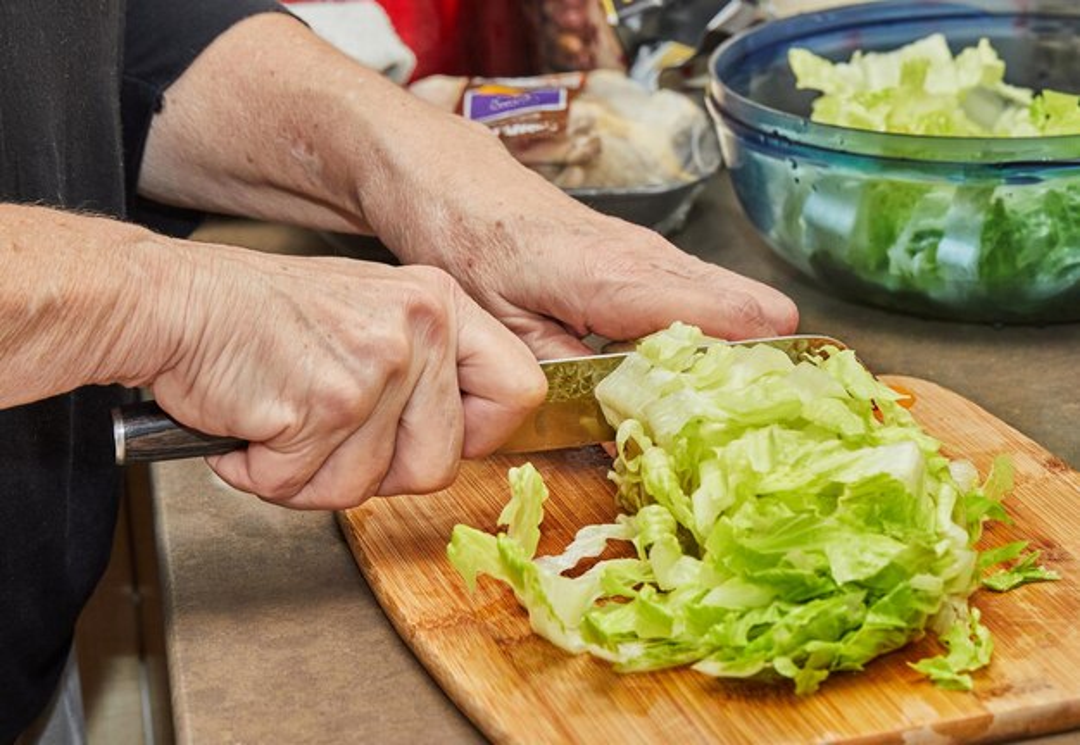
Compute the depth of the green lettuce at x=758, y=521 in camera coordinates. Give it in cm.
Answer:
Approximately 92.9 cm.
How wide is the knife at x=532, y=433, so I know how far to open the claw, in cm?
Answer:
Approximately 4.1 cm.
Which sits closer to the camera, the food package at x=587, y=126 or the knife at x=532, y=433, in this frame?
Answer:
The knife.
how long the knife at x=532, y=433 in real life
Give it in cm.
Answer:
Approximately 31.1 cm.
